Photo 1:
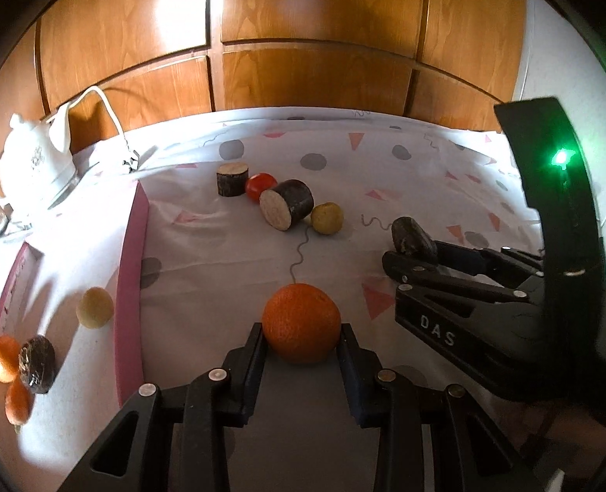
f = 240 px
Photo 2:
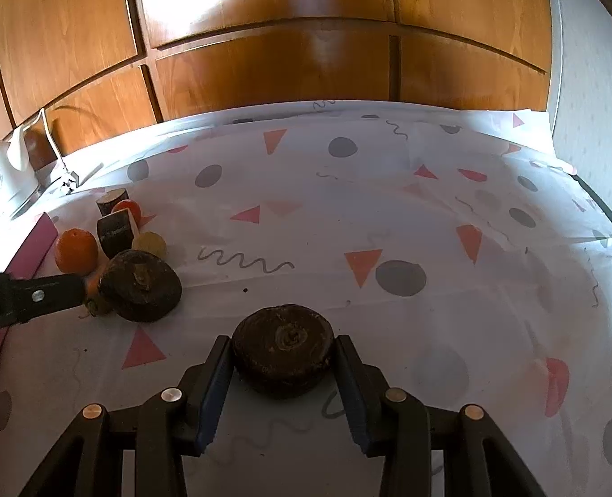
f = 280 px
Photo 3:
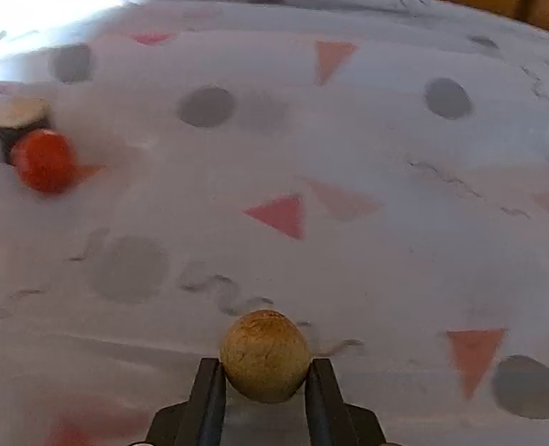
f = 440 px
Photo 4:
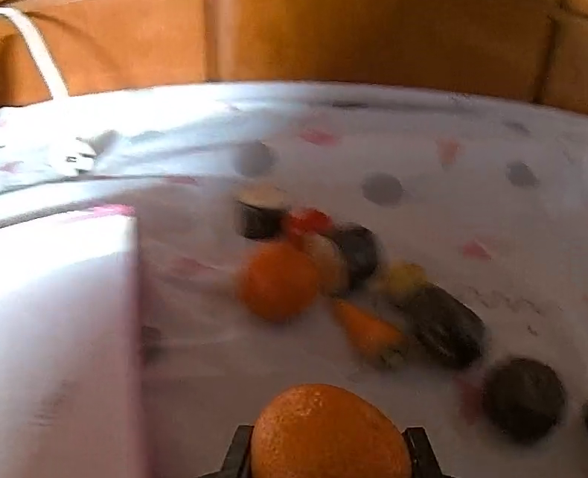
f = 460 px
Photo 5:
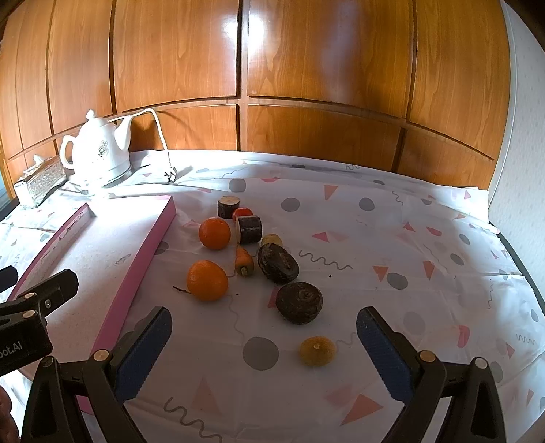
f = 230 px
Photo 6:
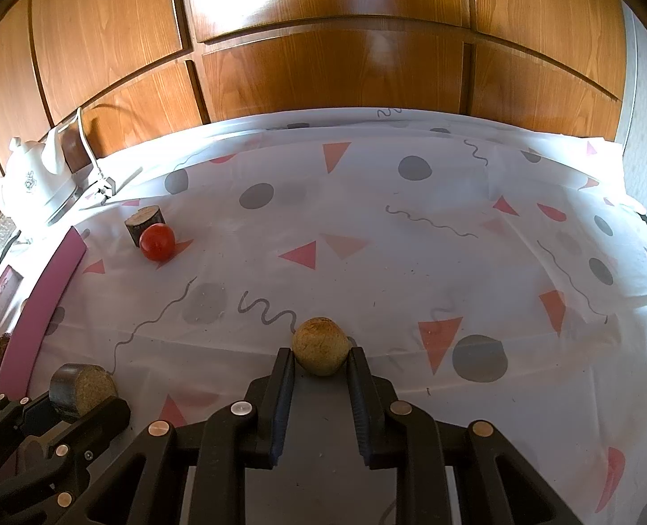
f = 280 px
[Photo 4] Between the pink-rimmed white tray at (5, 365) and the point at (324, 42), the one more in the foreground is the pink-rimmed white tray at (5, 365).
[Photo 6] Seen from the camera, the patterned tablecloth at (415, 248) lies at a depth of 0.17 m.
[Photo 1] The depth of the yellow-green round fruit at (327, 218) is 0.18 m.
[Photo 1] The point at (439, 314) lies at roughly 0.08 m from the camera.
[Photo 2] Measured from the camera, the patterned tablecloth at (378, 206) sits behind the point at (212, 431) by 0.14 m.
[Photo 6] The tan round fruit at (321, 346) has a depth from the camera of 0.11 m.
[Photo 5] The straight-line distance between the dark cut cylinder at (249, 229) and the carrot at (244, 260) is 0.05 m.
